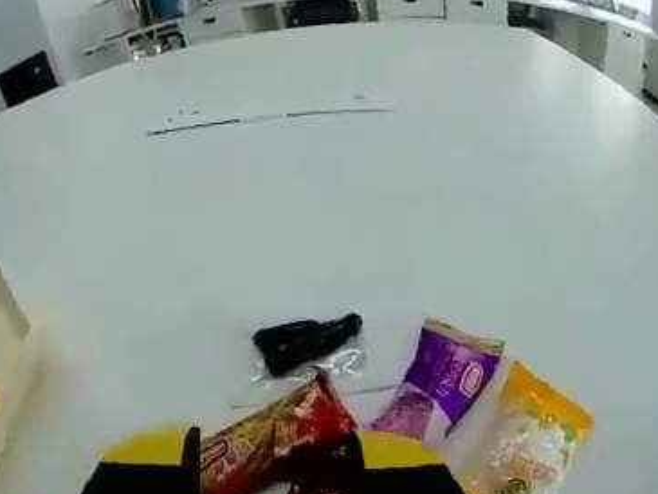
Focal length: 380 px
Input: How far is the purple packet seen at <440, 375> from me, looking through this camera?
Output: about 5.9 inches
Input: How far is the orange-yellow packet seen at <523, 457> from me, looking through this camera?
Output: about 4.7 inches
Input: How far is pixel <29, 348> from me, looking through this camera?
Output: about 5.8 inches
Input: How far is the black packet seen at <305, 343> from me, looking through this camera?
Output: about 6.8 inches
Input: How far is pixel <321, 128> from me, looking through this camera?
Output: about 14.2 inches
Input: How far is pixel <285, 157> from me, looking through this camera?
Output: about 12.7 inches
